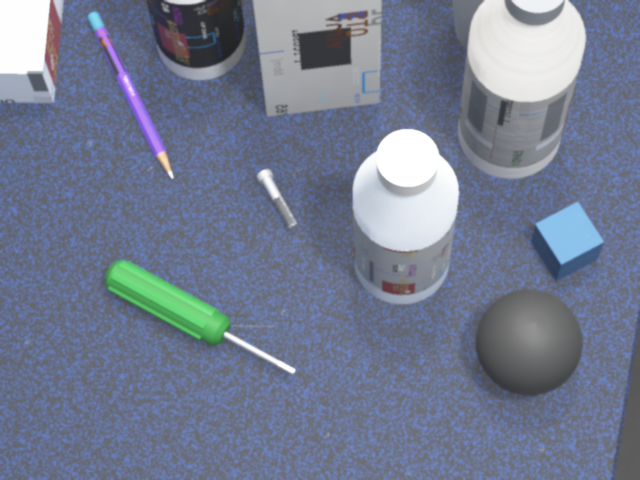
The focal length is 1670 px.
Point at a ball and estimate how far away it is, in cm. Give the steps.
Pixel: (529, 342)
Edge pixels: (491, 304), (566, 379)
Apparent size = sqrt((566 - 491)**2 + (379 - 304)**2) = 106 px
Physical size ~ 5.5 cm
Depth = focal length * physical size / apparent size = 1670 * 5.5 / 106 = 86.7 cm
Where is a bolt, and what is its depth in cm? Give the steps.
Pixel: (276, 197)
Edge pixels: (262, 171), (290, 228)
Apparent size = sqrt((290 - 262)**2 + (228 - 171)**2) = 64 px
Physical size ~ 3.8 cm
Depth = focal length * physical size / apparent size = 1670 * 3.8 / 64 = 99.2 cm
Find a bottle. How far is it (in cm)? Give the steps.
Pixel: (404, 218)
Edge pixels: (353, 217), (455, 217)
Apparent size = 455 - 353 = 102 px
Physical size ~ 5.2 cm
Depth = focal length * physical size / apparent size = 1670 * 5.2 / 102 = 85.1 cm
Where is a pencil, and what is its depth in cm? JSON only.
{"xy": [129, 90], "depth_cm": 97.5}
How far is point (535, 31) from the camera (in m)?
0.82
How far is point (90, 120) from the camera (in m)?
0.97
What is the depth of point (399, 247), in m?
0.85
